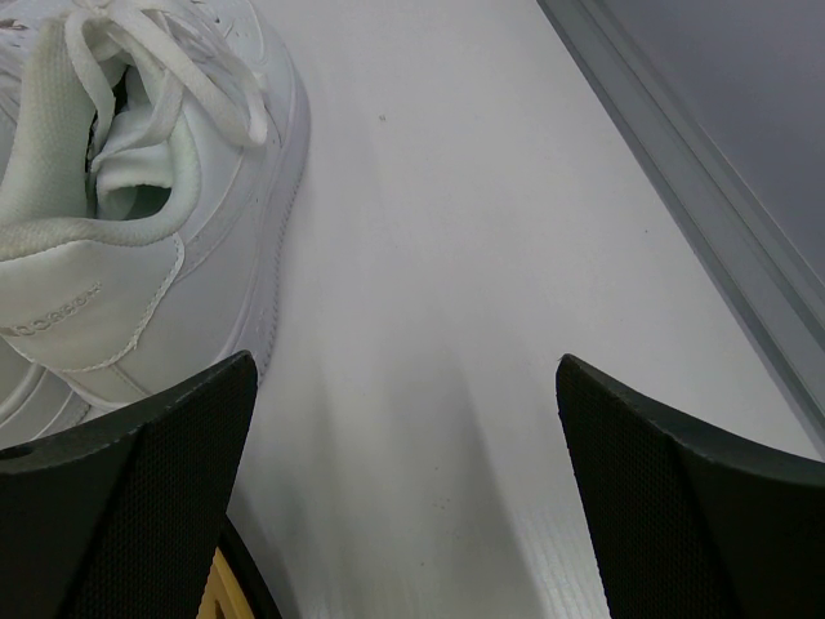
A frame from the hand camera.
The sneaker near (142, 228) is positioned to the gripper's left.
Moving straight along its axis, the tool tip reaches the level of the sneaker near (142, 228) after 3.0 cm.
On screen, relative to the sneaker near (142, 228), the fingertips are lower.
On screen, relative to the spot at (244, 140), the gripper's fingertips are lower.
